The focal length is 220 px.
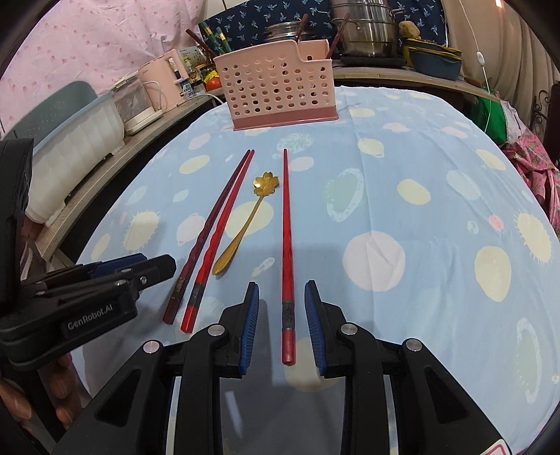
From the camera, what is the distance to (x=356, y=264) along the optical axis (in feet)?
0.468

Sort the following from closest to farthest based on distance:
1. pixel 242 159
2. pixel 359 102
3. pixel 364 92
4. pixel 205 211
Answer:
pixel 205 211, pixel 242 159, pixel 359 102, pixel 364 92

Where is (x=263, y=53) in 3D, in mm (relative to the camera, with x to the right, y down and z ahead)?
(-27, -272, 238)

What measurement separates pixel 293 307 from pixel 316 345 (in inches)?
2.01

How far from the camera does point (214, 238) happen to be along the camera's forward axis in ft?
0.608

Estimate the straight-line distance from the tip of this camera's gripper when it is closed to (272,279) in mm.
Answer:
22

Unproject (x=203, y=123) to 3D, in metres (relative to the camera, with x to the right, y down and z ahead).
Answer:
(-0.189, -0.271, 0.451)

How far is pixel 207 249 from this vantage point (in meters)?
0.182

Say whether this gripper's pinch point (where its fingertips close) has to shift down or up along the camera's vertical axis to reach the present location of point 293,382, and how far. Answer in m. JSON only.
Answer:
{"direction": "down", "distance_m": 0.046}

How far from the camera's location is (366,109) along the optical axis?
32.7cm

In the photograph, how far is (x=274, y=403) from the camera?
9.4cm

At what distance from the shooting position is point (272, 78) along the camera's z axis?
0.270 m

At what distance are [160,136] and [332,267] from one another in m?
0.562

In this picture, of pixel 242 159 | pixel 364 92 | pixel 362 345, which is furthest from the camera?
pixel 364 92

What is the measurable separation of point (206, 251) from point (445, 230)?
0.663 ft

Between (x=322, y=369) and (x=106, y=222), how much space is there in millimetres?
378

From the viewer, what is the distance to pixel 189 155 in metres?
0.333

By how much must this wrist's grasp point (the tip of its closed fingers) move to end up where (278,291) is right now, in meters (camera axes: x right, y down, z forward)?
(-0.003, 0.001, 0.013)

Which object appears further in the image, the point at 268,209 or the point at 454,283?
the point at 268,209

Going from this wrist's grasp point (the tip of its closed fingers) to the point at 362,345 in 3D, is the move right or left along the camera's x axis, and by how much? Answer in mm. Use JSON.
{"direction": "right", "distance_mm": 28}

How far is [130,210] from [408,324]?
14.04 inches

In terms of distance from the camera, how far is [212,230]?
0.645ft

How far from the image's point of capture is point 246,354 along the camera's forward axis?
0.240ft

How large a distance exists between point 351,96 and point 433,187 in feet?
1.151

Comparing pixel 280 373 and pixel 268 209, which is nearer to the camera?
pixel 280 373

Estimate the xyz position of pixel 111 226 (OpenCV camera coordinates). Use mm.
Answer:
(-258, -13, 256)

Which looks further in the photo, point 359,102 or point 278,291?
point 359,102
